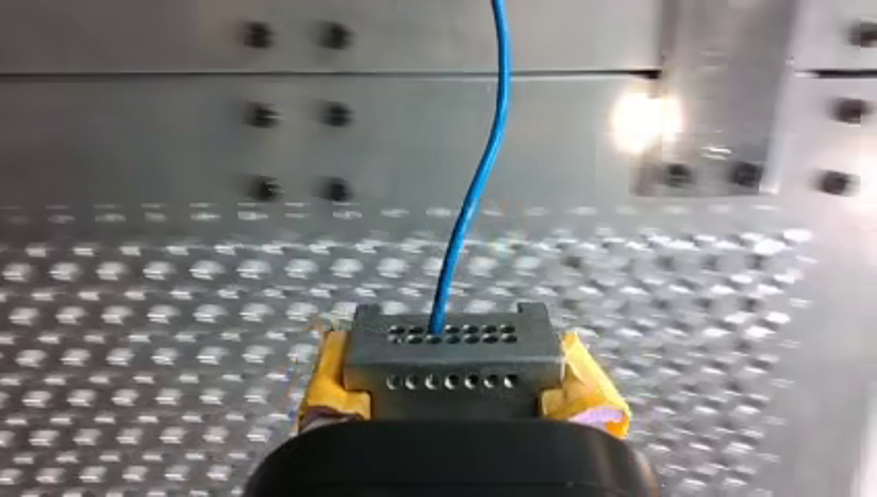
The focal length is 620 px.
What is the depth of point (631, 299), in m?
0.280
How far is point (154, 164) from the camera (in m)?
0.258
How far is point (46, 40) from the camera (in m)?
0.244
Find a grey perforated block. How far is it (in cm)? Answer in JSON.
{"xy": [472, 371], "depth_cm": 11.9}
